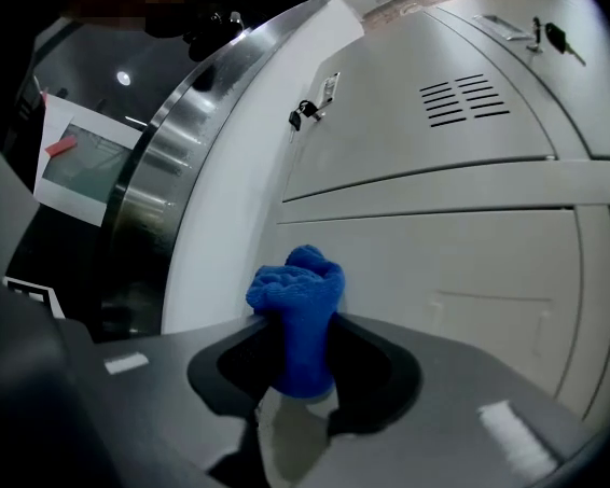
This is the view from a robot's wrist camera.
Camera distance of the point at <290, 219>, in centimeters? 18.7 centimeters
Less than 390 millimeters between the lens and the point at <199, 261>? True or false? true
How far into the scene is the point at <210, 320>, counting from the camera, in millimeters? 214 millimeters
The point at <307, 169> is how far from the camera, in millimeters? 189 millimeters
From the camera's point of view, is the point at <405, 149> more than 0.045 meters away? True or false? true
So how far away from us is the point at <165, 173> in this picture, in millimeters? 148 millimeters
